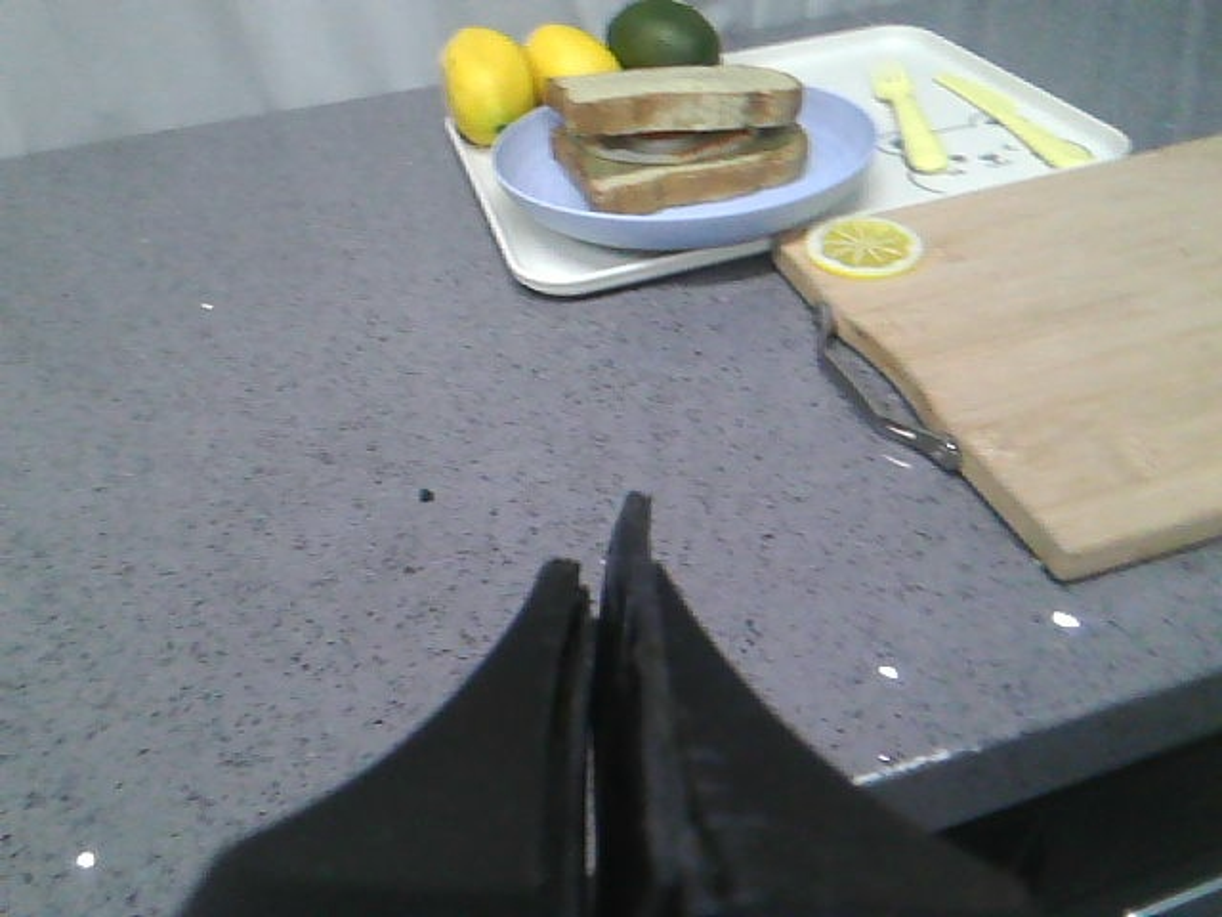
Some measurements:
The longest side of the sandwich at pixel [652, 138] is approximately 14.9 centimetres.
